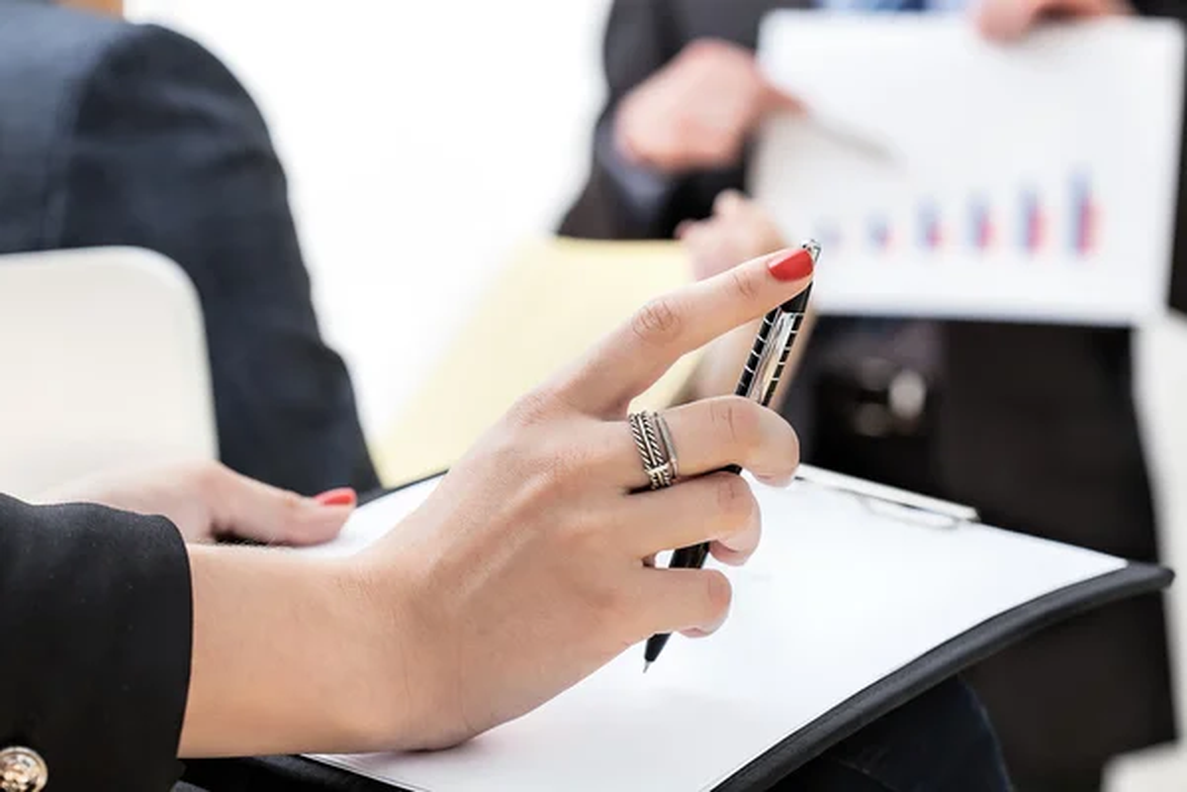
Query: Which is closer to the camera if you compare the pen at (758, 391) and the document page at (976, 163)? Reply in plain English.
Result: Between the pen at (758, 391) and the document page at (976, 163), the one more in the foreground is the pen.
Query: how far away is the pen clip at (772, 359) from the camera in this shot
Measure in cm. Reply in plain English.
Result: From the lens, the pen clip at (772, 359) is about 82.8 cm away.
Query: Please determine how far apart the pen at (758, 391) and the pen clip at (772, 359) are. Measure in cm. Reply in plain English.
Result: As the crow flies, the pen at (758, 391) to the pen clip at (772, 359) is 1.2 cm.
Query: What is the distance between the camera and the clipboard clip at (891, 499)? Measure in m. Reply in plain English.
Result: The camera sees the clipboard clip at (891, 499) at a depth of 0.968 m.
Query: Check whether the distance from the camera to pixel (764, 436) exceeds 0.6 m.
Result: yes
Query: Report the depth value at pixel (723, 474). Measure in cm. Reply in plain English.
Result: Pixel (723, 474) is at a depth of 81.0 cm.
